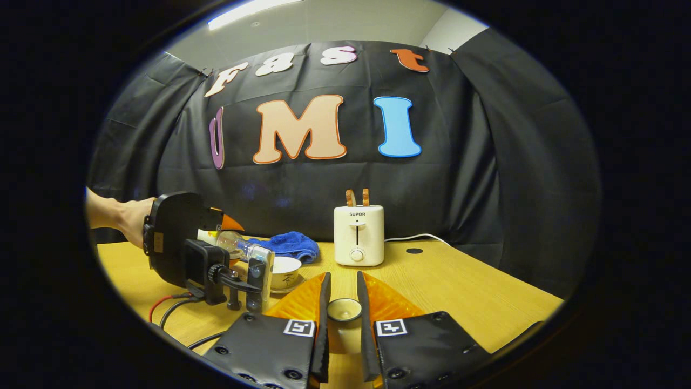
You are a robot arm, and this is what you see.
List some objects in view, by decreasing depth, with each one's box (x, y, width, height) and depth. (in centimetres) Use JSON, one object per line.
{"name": "orange letter", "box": [253, 95, 94, 69], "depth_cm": 60.9}
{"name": "blue letter", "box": [374, 97, 48, 60], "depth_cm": 60.2}
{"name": "black curtain", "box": [157, 41, 345, 222], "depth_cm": 58.7}
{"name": "blue towel", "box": [248, 231, 71, 33], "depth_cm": 46.9}
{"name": "white toaster", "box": [334, 205, 50, 61], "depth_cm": 40.4}
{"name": "white bowl", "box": [271, 256, 31, 34], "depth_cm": 25.2}

